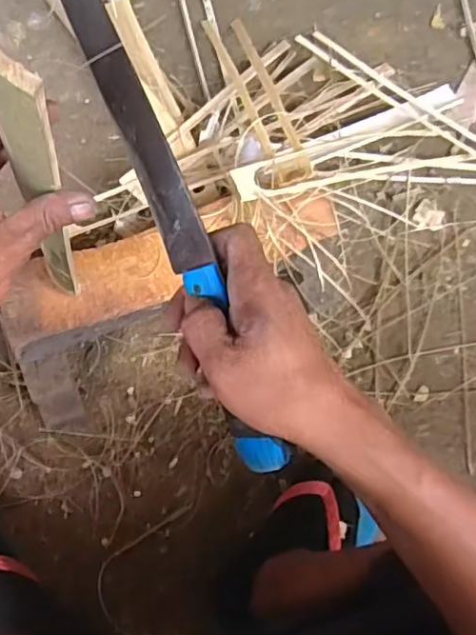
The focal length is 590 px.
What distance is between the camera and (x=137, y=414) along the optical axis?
29.76 inches

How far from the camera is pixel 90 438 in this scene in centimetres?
72.6

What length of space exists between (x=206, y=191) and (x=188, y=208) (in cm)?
51.8

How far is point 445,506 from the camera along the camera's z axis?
316mm

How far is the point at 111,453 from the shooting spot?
725 mm

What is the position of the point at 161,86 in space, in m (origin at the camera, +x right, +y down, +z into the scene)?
(-0.126, -0.368, 0.924)

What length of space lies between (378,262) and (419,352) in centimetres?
14.5

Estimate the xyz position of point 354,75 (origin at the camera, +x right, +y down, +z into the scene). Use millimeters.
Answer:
(184, -402, 1018)

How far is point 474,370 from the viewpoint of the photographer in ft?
2.953

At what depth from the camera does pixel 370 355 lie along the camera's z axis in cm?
87.2

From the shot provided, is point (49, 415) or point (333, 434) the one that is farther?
point (49, 415)

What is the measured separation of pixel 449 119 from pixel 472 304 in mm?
312

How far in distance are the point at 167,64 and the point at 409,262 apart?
1.679 ft

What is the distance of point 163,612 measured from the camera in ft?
2.224

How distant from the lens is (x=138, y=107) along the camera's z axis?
0.337 m

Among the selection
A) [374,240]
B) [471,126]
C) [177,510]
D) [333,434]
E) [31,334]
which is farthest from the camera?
[471,126]

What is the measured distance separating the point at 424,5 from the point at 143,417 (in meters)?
0.916

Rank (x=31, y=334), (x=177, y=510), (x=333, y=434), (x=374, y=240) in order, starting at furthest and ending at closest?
(x=374, y=240)
(x=177, y=510)
(x=31, y=334)
(x=333, y=434)

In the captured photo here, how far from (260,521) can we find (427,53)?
86.1 cm

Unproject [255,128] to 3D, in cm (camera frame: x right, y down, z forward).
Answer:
(1.8, -25.8, 81.3)

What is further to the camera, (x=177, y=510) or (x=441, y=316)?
(x=441, y=316)

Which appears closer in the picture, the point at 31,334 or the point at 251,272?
the point at 251,272

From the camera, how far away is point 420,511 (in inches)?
12.36
